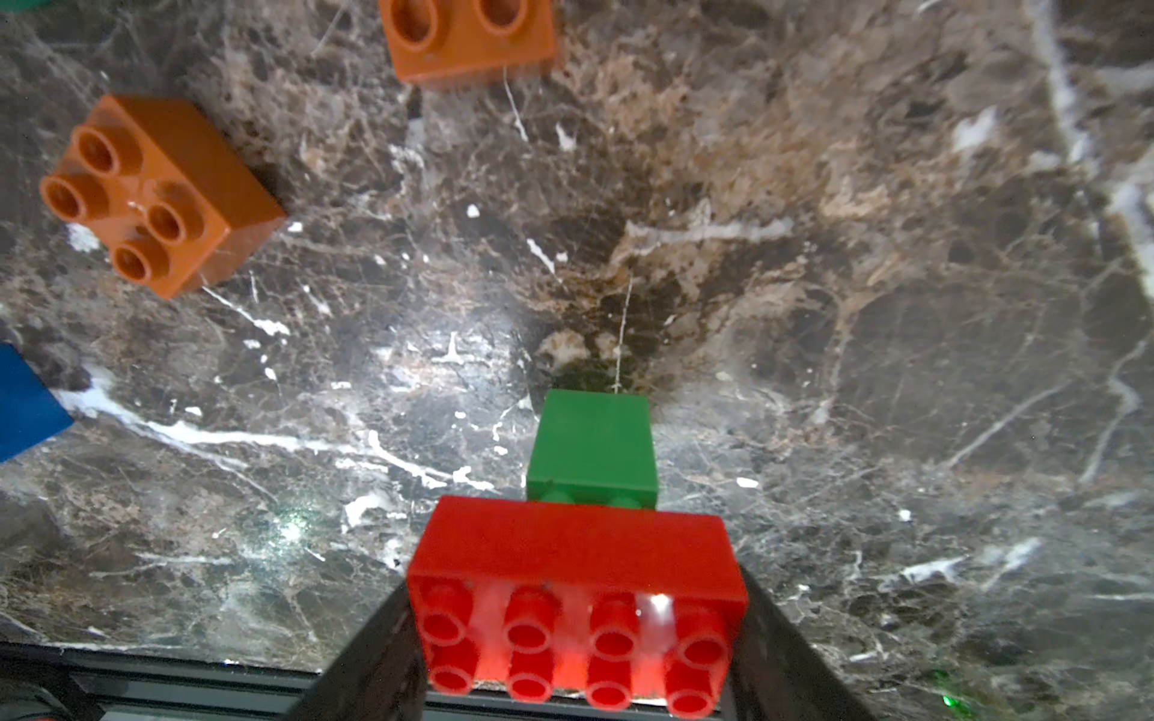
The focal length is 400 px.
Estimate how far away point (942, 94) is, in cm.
8.9
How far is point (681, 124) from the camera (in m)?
0.096
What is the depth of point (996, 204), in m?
0.098
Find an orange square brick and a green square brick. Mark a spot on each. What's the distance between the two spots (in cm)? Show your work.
Orange square brick: pixel (150, 178), depth ≈ 9.1 cm
Green square brick: pixel (591, 464), depth ≈ 10.2 cm
Gap across the image ≈ 11.9 cm
Depth gap = 10.2 - 9.1 = 1.1 cm
Total distance = √(gap across the image² + depth gap²) = √(11.9² + 1.1²) = 12.0 cm
